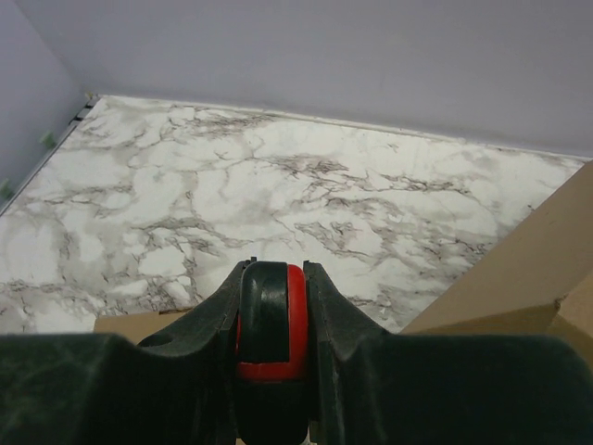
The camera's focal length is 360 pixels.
Q: Depth of point column 157, row 257 from the viewer? I need it in inches. Leave out the unit.
A: 16.6
Q: From this vantage point, how far off is point column 394, row 156? I need it in inches. Leave out the unit.
A: 17.9
Q: What distance is point column 140, row 117 from the camera at? I need it in inches. Leave out the unit.
A: 22.1
Q: Is point column 356, row 133 less than 40 in from the camera?
A: Yep.
Q: Determine whether point column 515, row 189 or point column 174, row 47 is closer to the camera.
A: point column 515, row 189
Q: How far off is point column 157, row 257 from point column 174, row 47? I need it in inches. Leave out the unit.
A: 11.5
